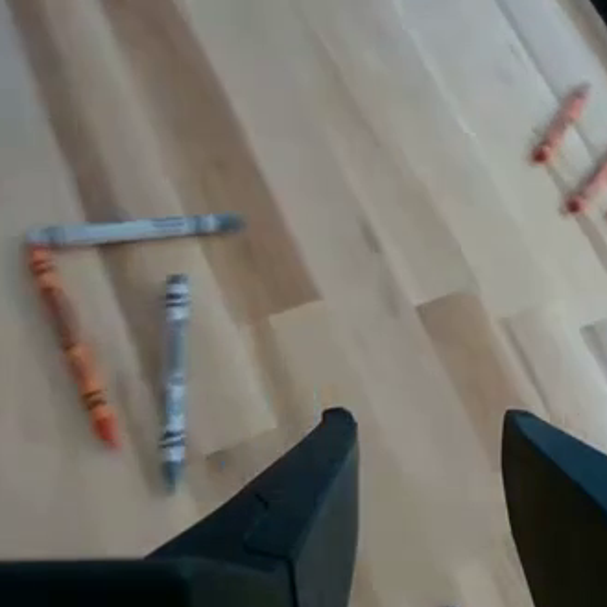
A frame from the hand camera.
From where the fingers are now, what move reaches the grey crayon at pixel (202, 224)? Give all three directions.
A) left by 96 mm, up by 5 mm and forward by 184 mm
B) right by 96 mm, up by 5 mm and forward by 184 mm
Answer: A
In this picture, how far from the camera is the orange crayon at pixel (43, 268)?
A) 151 mm
B) 94 mm
C) 244 mm
Answer: C
Does the orange crayon at pixel (43, 268) lie on the left-hand or right-hand side of the gripper?
A) left
B) right
Answer: A
